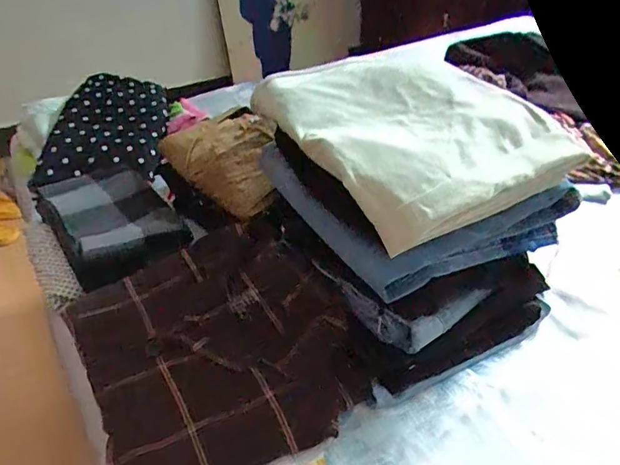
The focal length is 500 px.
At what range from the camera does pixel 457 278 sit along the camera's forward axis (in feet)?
1.647

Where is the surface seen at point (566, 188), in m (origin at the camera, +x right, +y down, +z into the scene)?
(0.244, -0.042, 0.471)

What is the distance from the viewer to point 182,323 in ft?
1.822

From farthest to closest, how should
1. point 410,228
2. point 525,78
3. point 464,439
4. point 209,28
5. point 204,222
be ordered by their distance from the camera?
point 209,28 → point 525,78 → point 204,222 → point 464,439 → point 410,228

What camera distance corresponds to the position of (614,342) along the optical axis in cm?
56.9

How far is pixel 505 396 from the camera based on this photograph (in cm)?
50.5

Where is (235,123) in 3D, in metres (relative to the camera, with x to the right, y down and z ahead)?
(-0.111, -0.162, 0.737)

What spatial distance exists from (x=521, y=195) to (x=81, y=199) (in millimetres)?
588

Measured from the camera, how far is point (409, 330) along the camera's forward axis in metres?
0.499

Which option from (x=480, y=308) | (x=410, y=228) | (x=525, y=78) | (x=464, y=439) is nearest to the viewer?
(x=410, y=228)

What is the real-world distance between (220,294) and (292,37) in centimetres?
206.0

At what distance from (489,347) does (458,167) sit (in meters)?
0.230

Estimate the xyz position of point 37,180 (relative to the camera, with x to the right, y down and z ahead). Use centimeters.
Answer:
(-42.9, -8.2, 77.8)

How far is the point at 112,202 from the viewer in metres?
0.730

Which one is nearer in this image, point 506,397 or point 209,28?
point 506,397

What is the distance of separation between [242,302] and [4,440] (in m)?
1.657

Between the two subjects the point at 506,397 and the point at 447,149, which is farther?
the point at 506,397

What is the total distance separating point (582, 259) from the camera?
66.3 centimetres

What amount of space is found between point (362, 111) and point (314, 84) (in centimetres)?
6.3

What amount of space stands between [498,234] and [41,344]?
5.490ft

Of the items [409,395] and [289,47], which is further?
[289,47]

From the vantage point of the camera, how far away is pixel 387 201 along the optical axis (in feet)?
1.376

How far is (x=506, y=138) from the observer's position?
46.1cm
